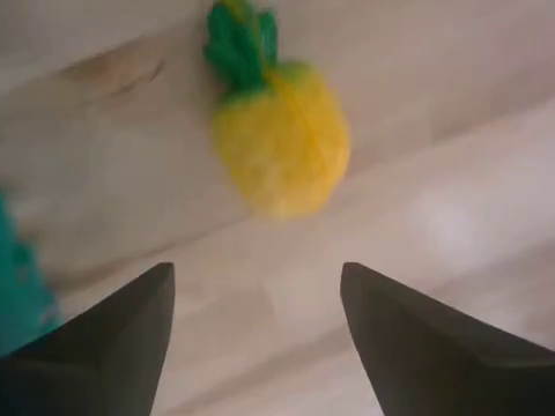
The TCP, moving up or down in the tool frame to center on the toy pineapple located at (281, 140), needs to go 3.4 cm up.
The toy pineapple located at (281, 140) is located 4.4 cm from the end effector's fingertips.
